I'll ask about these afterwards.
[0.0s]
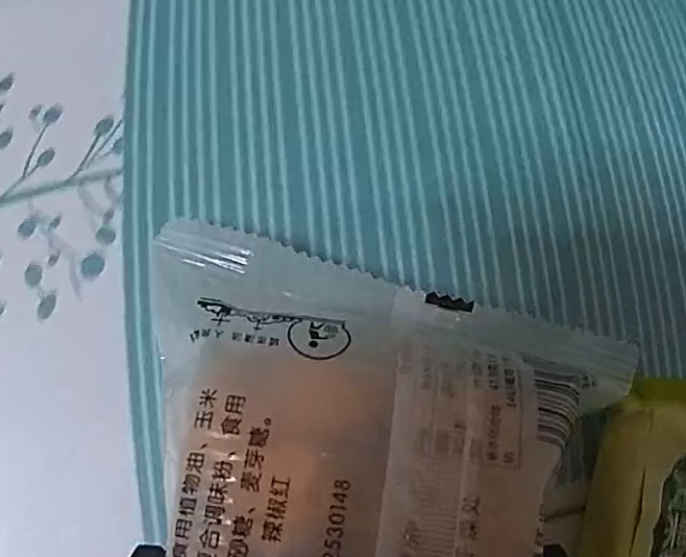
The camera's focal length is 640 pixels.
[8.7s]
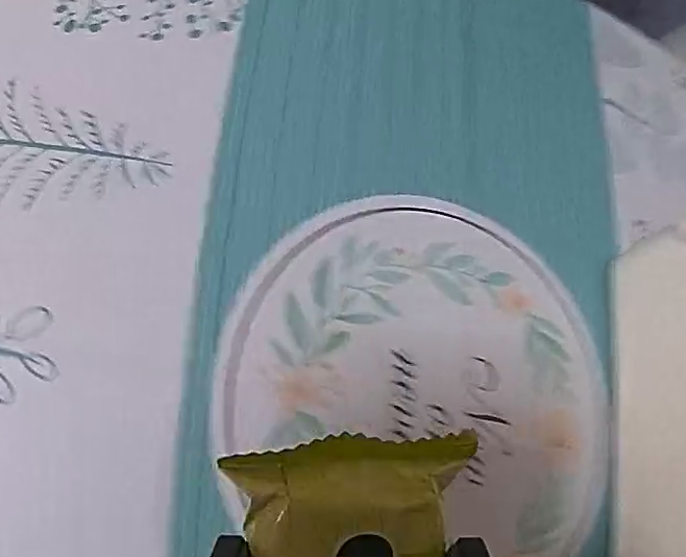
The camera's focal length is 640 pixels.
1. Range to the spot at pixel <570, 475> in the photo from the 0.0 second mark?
14.7 cm
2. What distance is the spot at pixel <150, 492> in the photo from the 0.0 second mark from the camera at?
14.0 cm
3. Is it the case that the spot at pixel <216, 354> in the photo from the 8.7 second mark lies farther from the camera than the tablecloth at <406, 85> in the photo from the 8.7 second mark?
Nope
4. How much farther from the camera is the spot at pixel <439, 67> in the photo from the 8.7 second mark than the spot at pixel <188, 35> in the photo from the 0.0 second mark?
17.0 cm
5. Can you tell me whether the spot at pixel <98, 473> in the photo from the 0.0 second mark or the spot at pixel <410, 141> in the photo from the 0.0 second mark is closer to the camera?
The spot at pixel <98, 473> in the photo from the 0.0 second mark
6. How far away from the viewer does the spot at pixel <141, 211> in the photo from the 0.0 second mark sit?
15.7 cm
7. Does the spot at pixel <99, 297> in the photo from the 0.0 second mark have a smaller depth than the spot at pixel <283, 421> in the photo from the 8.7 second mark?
Yep
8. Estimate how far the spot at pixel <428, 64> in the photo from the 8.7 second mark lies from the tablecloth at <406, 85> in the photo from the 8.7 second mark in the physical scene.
2.3 cm
